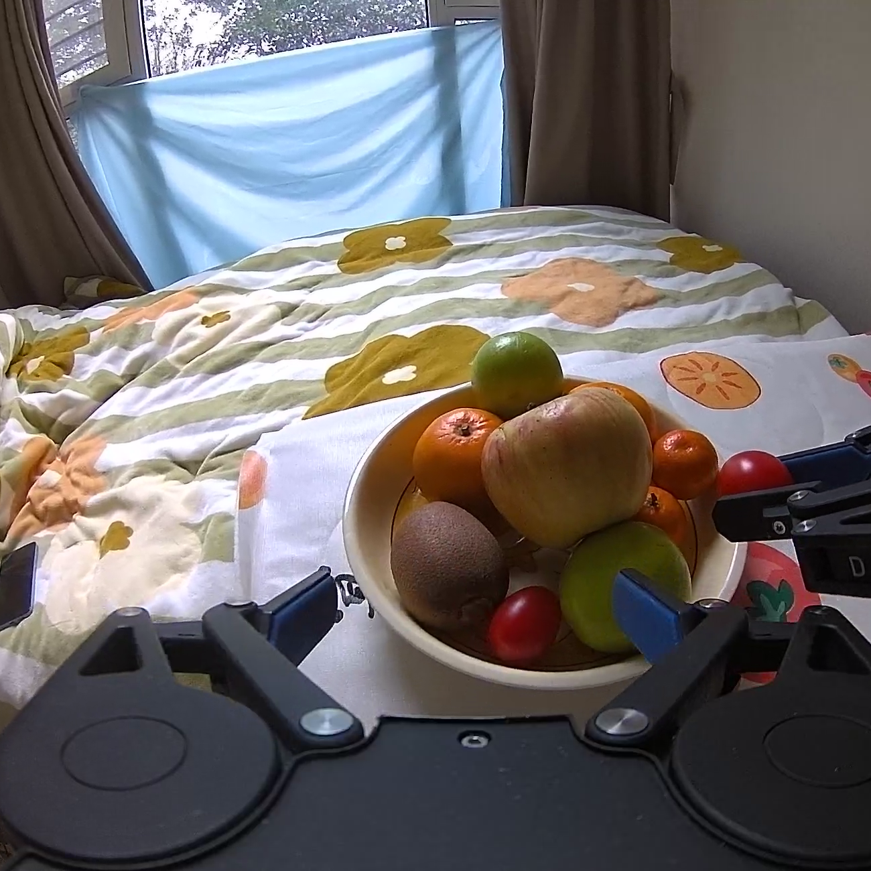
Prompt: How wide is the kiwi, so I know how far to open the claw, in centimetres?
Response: 4.8 cm

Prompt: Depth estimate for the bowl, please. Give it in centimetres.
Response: 26.1 cm

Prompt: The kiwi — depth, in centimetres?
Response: 20.4 cm

